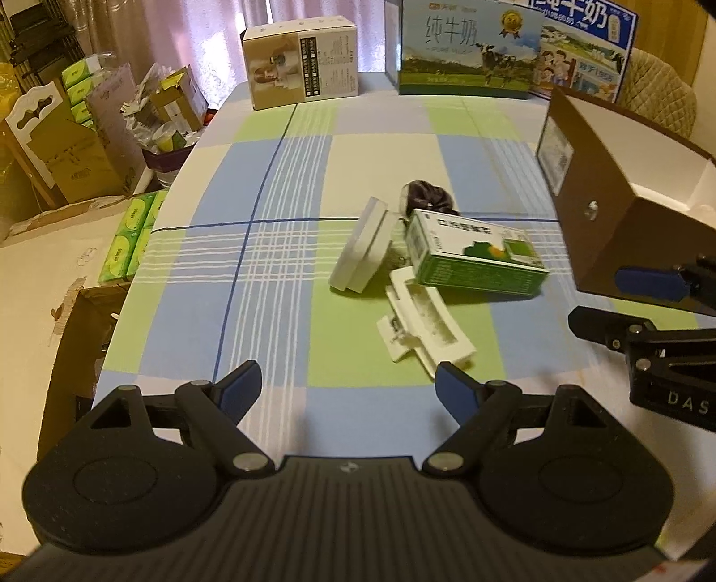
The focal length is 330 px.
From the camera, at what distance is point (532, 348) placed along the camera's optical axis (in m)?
0.238

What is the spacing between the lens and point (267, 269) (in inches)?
11.76

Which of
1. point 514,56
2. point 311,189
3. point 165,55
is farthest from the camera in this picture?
point 165,55

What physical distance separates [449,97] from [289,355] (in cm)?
51.9

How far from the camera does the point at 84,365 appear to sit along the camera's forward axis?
0.461 metres

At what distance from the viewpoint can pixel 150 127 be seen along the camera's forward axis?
2.787 ft

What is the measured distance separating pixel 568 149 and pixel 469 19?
12.27 inches

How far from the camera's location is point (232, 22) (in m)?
1.054

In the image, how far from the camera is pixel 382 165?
387 millimetres

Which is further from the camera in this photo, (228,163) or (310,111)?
(310,111)

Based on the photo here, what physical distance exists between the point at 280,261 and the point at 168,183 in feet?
3.037

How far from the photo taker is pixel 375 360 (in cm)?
24.2

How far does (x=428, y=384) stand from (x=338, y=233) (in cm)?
16.7

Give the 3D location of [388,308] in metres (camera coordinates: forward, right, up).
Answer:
(0.269, 0.032, -0.019)

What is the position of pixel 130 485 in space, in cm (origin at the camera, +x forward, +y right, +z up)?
(4.4, -4.1, -3.8)

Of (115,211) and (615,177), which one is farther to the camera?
(115,211)

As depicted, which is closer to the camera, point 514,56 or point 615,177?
point 615,177

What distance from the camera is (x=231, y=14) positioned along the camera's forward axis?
102.3cm

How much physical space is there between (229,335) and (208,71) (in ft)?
4.967

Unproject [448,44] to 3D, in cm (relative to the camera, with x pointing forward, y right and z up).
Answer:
(43.7, 16.6, 40.3)

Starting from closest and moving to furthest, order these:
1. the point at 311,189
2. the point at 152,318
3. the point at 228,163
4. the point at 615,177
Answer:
the point at 615,177
the point at 152,318
the point at 311,189
the point at 228,163

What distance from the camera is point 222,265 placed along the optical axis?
304mm

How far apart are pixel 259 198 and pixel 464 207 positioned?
0.741 ft
